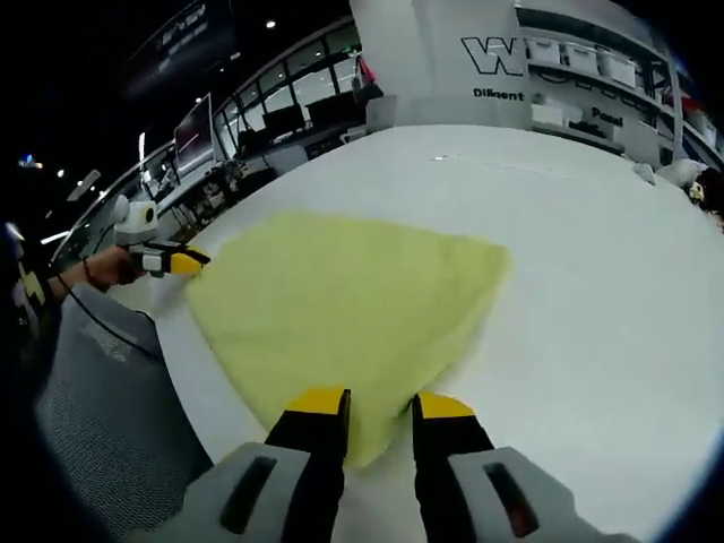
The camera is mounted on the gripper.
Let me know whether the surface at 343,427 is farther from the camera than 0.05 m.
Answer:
yes
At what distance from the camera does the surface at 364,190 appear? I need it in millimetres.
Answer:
about 376 mm
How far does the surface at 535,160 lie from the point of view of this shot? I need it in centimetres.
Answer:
about 38.9 cm
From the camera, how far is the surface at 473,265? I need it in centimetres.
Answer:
about 19.3 cm
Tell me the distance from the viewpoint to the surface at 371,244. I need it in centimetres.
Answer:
about 24.6 cm
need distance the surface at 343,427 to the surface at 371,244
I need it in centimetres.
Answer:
about 19.3 cm
